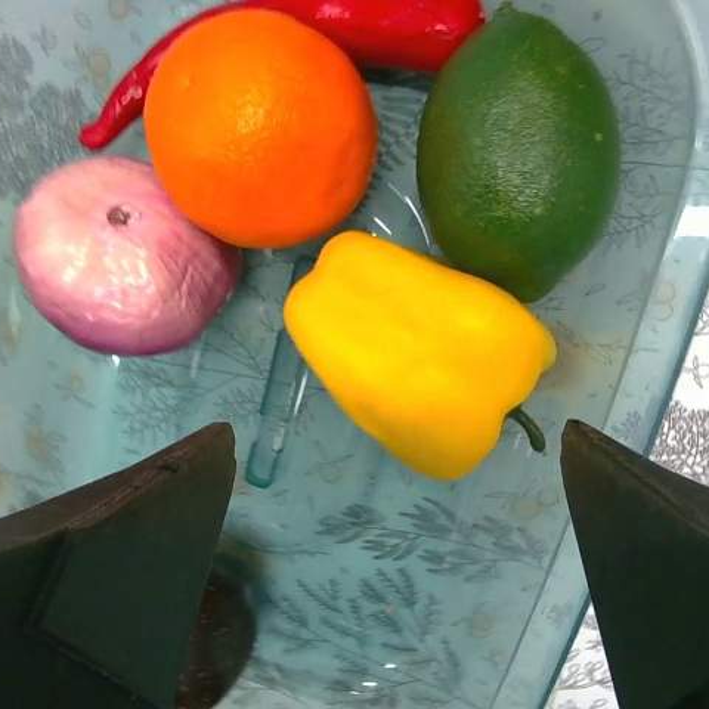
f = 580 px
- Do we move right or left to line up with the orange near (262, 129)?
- Left
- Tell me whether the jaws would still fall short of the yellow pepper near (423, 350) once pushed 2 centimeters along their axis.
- Yep
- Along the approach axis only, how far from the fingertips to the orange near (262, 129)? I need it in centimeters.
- About 7.6 centimeters
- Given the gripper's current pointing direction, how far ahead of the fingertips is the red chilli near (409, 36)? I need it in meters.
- About 0.122 meters
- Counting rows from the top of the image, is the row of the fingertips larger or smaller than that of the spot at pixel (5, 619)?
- Smaller
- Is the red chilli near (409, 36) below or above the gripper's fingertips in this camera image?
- Above
